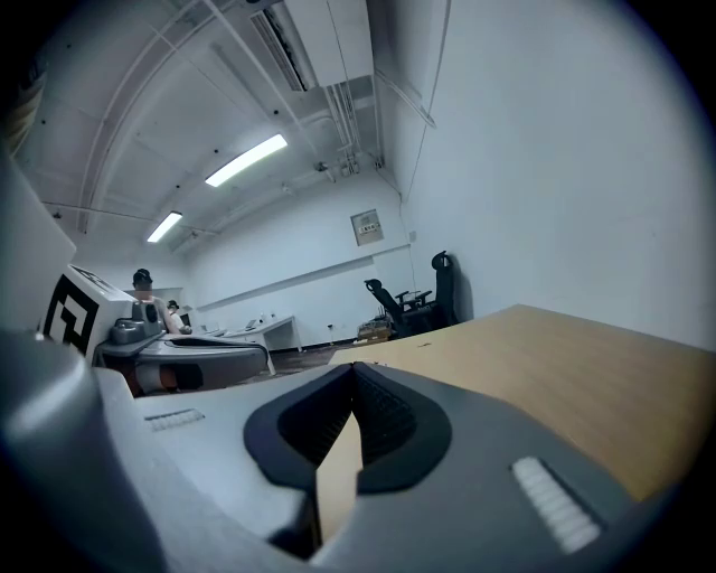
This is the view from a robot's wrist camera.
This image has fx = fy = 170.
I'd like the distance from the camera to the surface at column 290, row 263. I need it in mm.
3055 mm
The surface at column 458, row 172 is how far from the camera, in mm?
894 mm
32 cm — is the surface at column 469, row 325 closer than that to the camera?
No
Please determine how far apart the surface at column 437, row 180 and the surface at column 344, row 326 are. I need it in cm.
262.5 cm
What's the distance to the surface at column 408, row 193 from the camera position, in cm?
211.0 cm
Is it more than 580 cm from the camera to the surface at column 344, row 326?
No
